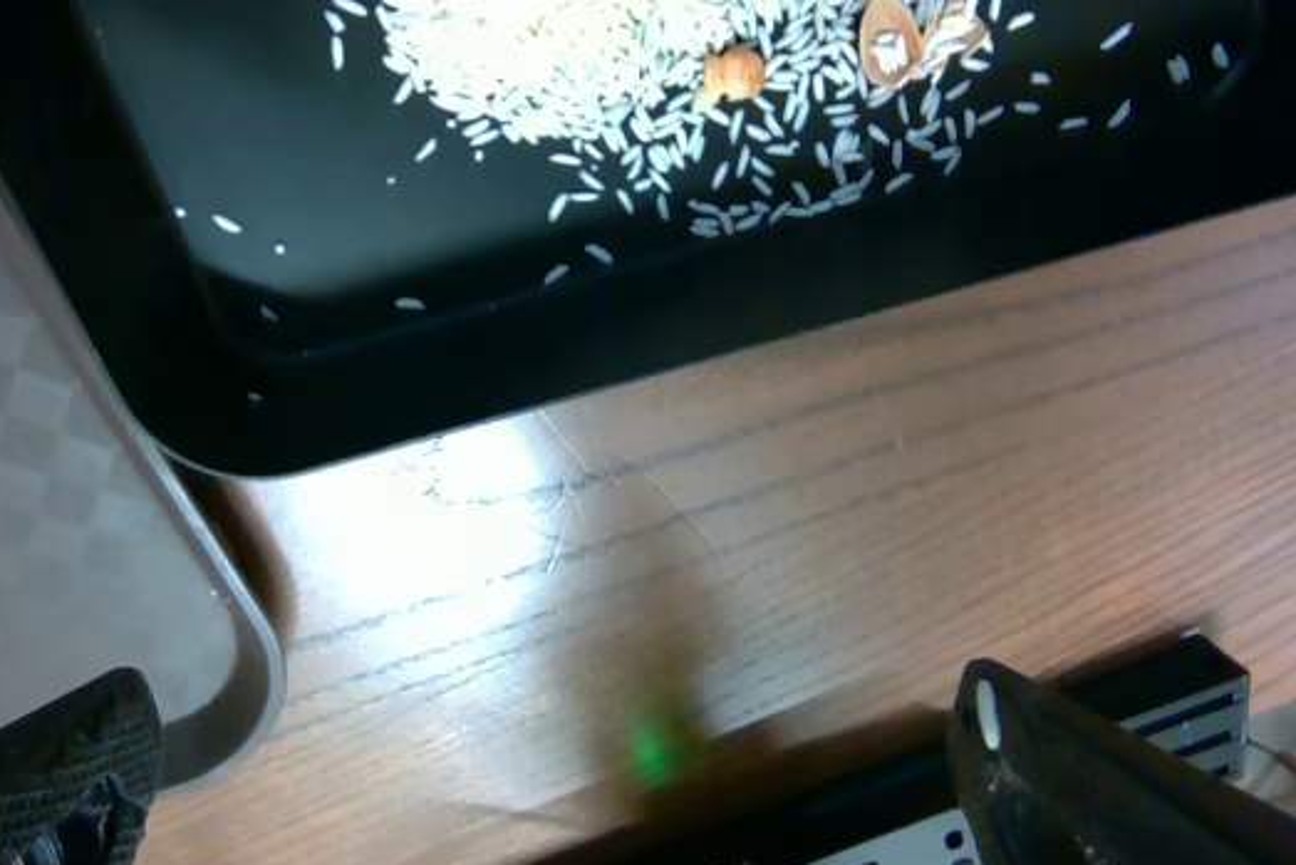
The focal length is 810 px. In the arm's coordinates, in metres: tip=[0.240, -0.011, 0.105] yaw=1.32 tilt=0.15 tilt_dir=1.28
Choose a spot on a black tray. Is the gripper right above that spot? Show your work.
Black tray: pixel (144, 107)
Going straight down, the gripper lands at: (469, 383)
Gap right in the image: about -0.064 m
Gap up in the image: about 0.065 m
Image right, in the arm's axes = (cos(yaw), sin(yaw)) = (cos(1.32), sin(1.32)) = (0.248, 0.969)
Image up, in the arm's axes = (-sin(yaw), cos(yaw)) = (-0.969, 0.248)
Move = gap right * image right + gap up * image up = -0.064 * (0.248, 0.969) + 0.065 * (-0.969, 0.248) = (-0.079, -0.046) m
Target = tip + move = (0.240, -0.011) + (-0.079, -0.046) = (0.161, -0.057) m
Length of the move = sqrt((-0.079)^2 + (-0.046)^2) = 0.091 m
Lined up (within 0.02 m)? 0.091 >= 0.02, so no
